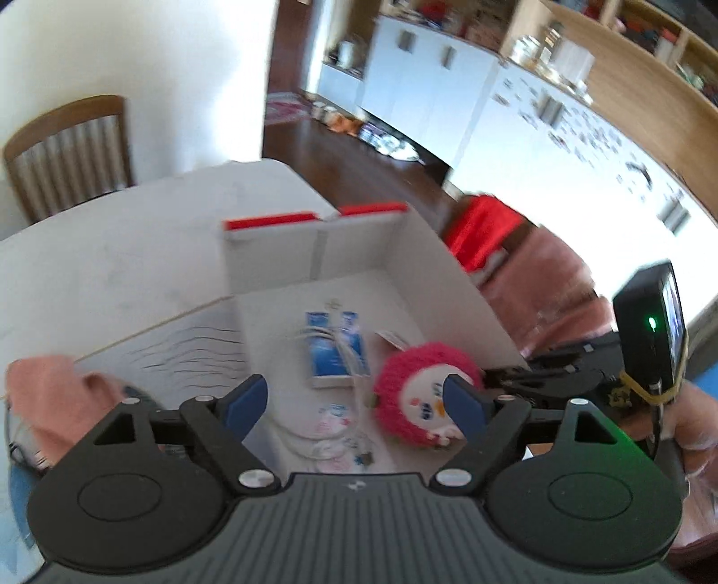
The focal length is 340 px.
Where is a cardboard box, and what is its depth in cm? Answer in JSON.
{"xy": [377, 262], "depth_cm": 43.9}
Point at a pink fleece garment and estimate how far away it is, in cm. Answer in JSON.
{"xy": [90, 396], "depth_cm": 21.2}
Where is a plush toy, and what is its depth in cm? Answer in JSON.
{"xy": [409, 410], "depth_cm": 27.5}
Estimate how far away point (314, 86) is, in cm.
267.5
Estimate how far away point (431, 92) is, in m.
1.846
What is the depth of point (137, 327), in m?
0.321
